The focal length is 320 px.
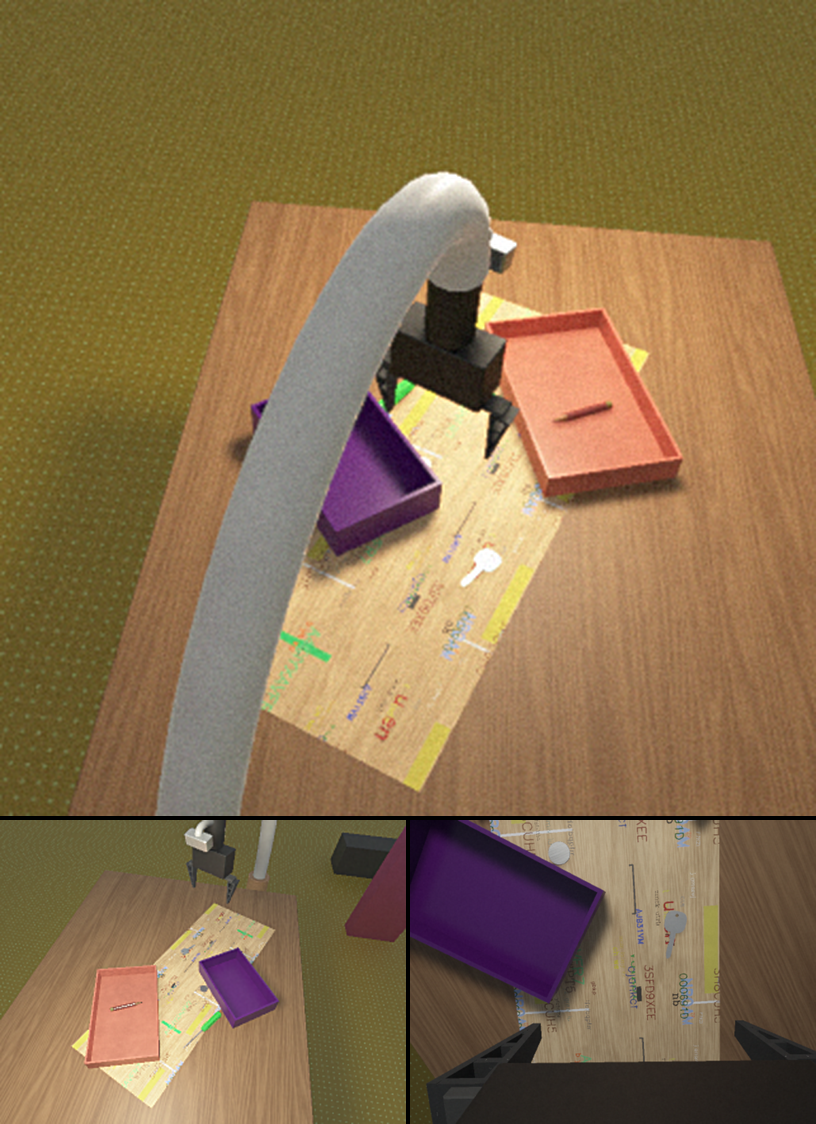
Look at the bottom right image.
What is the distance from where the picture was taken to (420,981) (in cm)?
40.5

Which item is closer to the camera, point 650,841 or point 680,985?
point 650,841

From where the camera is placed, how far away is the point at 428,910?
0.382 meters

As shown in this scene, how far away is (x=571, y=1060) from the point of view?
423 mm

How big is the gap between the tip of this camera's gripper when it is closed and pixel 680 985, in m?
0.238

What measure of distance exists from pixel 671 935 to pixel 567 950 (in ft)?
0.419

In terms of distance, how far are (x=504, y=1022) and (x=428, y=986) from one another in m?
0.107

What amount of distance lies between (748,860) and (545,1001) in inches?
11.13

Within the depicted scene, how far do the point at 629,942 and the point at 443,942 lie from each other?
0.215 metres

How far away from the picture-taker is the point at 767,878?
0.367 metres

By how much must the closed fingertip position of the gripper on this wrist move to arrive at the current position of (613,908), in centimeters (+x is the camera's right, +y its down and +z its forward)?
(-1.2, -10.7, 20.9)

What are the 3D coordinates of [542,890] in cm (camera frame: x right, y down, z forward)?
(-8.3, -9.6, 37.3)

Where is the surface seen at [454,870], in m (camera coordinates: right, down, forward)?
(-0.186, -0.119, 0.371)

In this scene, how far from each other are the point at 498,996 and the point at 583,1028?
0.116 meters

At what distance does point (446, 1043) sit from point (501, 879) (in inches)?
9.07

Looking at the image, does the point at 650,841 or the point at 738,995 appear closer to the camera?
the point at 650,841

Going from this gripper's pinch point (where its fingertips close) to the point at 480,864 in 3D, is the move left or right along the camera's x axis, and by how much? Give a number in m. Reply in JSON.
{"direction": "left", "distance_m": 0.169}

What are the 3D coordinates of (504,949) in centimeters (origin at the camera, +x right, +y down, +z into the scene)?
(-13.4, -2.8, 39.0)

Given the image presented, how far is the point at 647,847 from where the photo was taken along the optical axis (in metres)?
0.363

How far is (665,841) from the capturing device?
1.185 feet

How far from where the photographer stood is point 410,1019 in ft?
1.366

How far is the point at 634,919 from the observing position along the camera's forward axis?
0.381m

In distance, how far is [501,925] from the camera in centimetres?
38.3

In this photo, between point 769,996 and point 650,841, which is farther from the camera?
point 769,996
